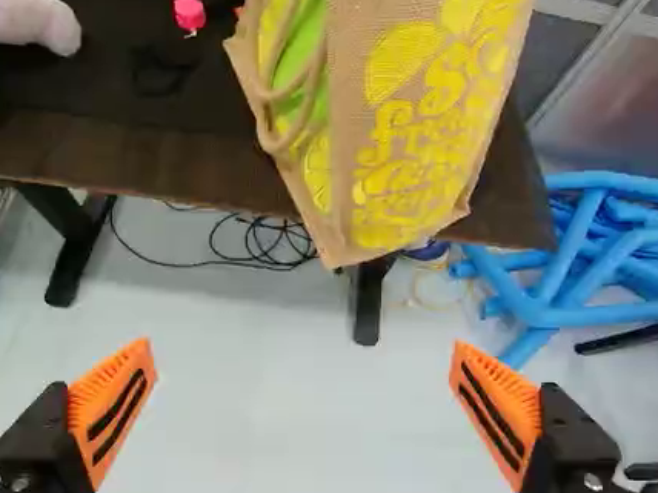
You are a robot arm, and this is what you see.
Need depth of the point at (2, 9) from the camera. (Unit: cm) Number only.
46
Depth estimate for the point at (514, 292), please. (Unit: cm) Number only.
106
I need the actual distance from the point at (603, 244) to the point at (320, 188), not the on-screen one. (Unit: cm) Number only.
116
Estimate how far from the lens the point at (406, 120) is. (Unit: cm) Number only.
31
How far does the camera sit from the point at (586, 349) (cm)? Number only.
116
